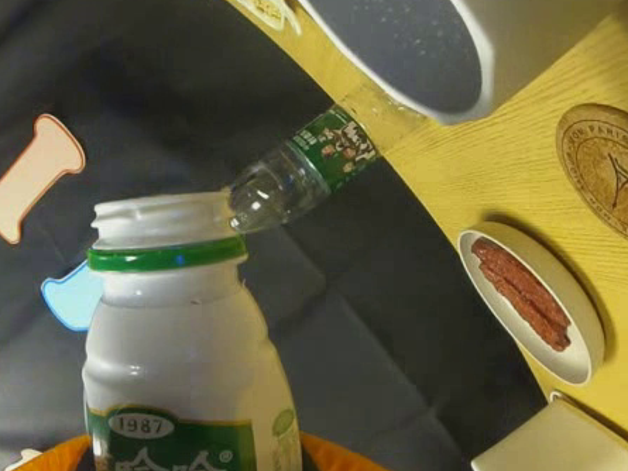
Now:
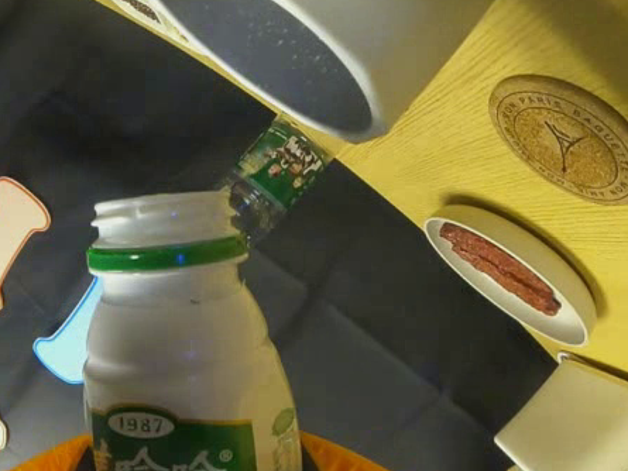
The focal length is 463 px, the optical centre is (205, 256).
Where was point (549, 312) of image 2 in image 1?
[558, 347]
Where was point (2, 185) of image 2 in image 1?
[43, 121]
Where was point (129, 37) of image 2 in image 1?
[199, 0]
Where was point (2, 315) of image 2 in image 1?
[17, 249]
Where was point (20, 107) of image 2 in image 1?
[79, 50]
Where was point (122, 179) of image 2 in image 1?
[163, 137]
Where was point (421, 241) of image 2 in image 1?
[448, 253]
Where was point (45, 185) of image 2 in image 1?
[86, 128]
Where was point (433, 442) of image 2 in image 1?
[411, 455]
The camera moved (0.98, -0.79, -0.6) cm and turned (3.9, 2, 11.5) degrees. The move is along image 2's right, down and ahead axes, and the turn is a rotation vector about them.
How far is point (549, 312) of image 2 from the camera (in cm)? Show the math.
Match in image 1: (558, 347)
Lens distortion: too large to triangulate
Depth by eye ≈ 38.4 cm
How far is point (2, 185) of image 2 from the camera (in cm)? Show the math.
Match in image 1: (43, 121)
Lens distortion: too large to triangulate
Depth by eye ≈ 85.6 cm
